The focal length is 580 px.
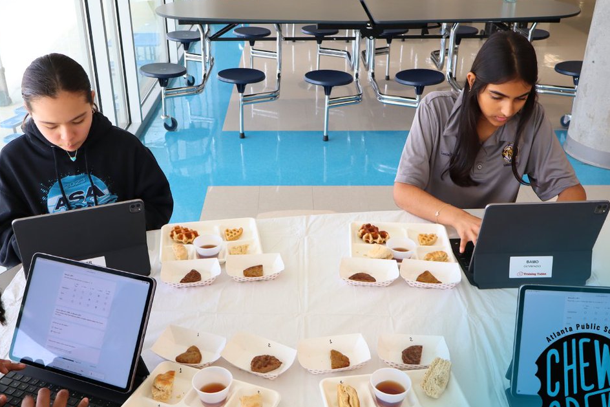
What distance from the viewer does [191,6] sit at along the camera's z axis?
505cm

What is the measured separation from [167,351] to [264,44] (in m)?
6.23

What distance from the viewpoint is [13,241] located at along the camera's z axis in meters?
1.68

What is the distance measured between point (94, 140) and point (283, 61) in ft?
15.8

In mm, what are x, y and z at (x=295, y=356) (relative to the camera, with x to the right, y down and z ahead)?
(-22, 352, 1342)

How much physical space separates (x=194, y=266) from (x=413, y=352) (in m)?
0.66

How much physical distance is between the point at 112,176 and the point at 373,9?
141 inches

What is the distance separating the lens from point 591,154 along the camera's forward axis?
13.9 ft

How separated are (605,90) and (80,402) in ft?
13.0

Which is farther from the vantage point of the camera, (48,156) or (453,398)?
(48,156)

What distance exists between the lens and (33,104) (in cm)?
170

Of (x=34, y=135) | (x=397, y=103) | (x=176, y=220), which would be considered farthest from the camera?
(x=397, y=103)

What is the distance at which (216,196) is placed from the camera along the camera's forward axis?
3697mm

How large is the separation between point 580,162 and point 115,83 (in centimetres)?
351

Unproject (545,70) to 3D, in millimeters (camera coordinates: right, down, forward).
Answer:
(2498, -1382, 6181)

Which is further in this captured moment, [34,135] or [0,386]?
[34,135]

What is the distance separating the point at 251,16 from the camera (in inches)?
185

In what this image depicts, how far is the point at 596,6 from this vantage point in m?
4.05

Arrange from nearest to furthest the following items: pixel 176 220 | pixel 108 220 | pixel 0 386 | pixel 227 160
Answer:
pixel 0 386
pixel 108 220
pixel 176 220
pixel 227 160

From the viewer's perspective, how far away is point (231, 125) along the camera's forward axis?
16.0 feet

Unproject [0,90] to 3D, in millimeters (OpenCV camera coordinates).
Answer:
(-1347, -501, 2550)

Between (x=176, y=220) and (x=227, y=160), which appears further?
(x=227, y=160)

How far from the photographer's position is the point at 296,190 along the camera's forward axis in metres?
3.82
